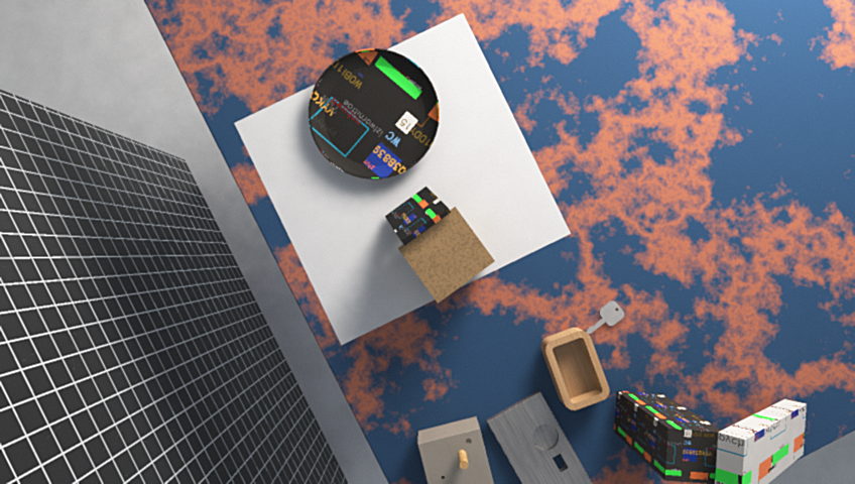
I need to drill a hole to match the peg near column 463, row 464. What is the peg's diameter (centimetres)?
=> Approx. 1.0 centimetres.
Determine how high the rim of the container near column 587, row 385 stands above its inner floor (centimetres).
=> Approx. 2.1 centimetres.
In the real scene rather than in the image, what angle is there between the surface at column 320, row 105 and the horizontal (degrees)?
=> Approx. 22°.
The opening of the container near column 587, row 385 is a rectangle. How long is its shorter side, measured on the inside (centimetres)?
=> Approx. 4.3 centimetres.
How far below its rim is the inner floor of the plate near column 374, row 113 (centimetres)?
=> Approx. 1.1 centimetres.
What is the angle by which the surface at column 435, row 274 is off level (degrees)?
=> Approx. 0°.
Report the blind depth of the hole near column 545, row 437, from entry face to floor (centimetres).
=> Approx. 0.6 centimetres.
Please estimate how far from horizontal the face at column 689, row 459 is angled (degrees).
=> Approx. 0°.
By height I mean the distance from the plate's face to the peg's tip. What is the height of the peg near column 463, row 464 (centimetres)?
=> Approx. 3.5 centimetres.
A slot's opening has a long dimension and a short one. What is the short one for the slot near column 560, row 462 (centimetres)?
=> Approx. 1.2 centimetres.
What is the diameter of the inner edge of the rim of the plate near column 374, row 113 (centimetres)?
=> Approx. 16.9 centimetres.
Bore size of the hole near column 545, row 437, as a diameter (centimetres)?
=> Approx. 3.4 centimetres.
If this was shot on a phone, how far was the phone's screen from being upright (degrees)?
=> Approx. 89°.
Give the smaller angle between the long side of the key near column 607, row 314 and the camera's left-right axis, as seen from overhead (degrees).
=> Approx. 38°.
